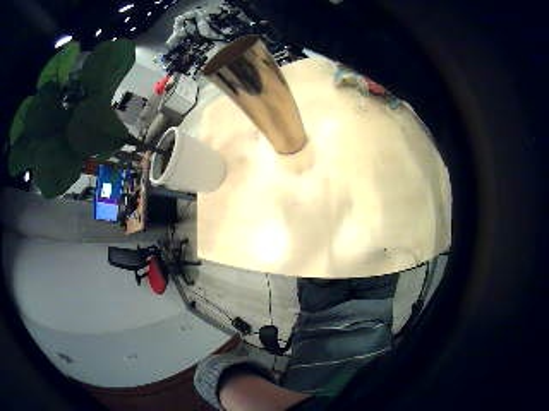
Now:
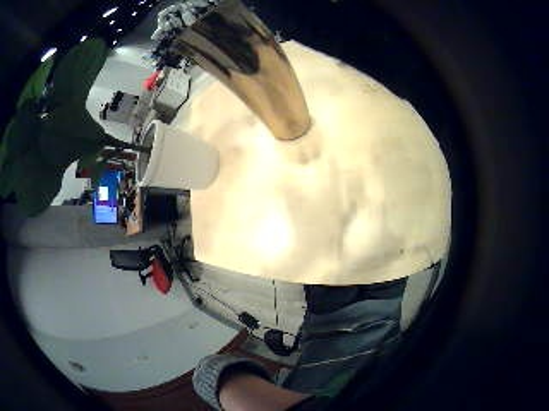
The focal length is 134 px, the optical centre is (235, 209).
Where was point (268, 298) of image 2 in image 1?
[261, 305]
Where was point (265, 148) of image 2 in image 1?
[267, 159]
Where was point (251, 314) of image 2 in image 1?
[244, 319]
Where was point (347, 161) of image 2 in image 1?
[336, 173]
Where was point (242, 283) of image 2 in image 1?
[237, 288]
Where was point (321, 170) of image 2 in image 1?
[314, 180]
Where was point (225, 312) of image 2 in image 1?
[218, 317]
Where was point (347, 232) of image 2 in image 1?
[335, 233]
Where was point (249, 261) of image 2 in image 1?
[248, 258]
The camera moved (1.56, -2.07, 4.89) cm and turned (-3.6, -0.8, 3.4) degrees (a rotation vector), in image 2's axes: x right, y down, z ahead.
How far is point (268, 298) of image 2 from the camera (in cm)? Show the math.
In image 1: (261, 305)
Lens distortion: too large to triangulate
Depth ≈ 116.7 cm
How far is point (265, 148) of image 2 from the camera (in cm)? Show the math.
In image 1: (267, 159)
Lens distortion: small
Corrected for the turn = (267, 159) rotated by (3.6, 0.8, -3.4) degrees = (266, 147)
Parallax in x = 266 − 265 = 1 px, too small to triangulate
Depth ≈ 32.5 cm
